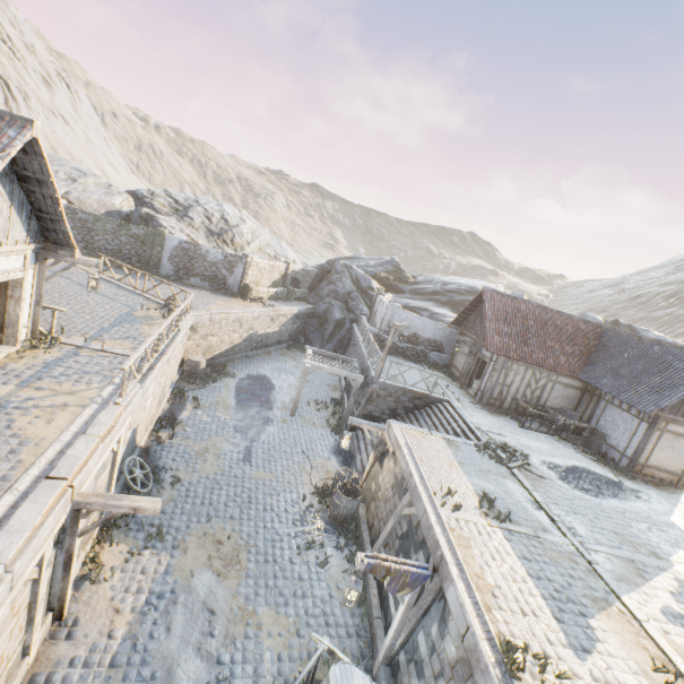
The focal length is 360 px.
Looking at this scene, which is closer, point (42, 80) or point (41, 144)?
point (41, 144)

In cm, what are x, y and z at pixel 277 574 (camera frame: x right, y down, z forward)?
(-176, 636, 997)

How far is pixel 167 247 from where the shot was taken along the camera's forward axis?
25429 millimetres

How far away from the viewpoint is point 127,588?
8456 millimetres

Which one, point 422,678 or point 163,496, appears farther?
point 163,496

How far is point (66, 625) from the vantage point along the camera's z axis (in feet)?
24.4

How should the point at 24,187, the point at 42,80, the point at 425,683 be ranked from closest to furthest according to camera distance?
the point at 425,683
the point at 24,187
the point at 42,80

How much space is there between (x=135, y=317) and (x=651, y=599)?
64.2 feet

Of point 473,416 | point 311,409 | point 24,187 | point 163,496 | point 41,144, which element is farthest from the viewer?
point 311,409

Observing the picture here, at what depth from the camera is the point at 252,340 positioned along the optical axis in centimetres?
2529

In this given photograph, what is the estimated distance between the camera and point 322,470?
15181mm

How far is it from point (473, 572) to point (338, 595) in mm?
4207

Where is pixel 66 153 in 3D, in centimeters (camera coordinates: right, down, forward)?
(-3586, -2457, 4681)

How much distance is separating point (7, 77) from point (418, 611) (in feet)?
221

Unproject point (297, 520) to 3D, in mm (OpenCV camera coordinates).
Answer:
(-1465, 5931, 12094)

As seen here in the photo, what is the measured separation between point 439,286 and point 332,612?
33.9m

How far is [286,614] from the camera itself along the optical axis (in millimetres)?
9009

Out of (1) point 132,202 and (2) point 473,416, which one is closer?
(2) point 473,416

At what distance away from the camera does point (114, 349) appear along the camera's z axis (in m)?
12.3

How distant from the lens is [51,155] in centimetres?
2848

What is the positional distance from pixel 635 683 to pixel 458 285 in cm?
3612

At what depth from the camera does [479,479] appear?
1162 cm

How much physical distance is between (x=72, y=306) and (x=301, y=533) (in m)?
12.9
